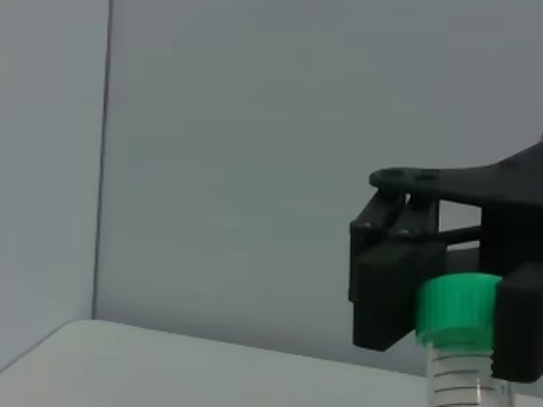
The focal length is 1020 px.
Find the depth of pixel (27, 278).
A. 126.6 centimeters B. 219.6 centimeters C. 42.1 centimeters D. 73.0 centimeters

D.

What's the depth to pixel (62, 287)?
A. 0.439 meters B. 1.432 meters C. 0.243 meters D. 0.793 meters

D.

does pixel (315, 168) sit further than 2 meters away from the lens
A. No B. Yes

A.

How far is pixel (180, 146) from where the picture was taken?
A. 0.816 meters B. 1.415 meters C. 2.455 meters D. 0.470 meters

A.

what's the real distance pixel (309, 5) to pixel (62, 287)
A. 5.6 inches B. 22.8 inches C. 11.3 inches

C.

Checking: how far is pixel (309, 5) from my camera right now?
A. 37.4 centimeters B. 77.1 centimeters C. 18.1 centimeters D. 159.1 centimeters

B.

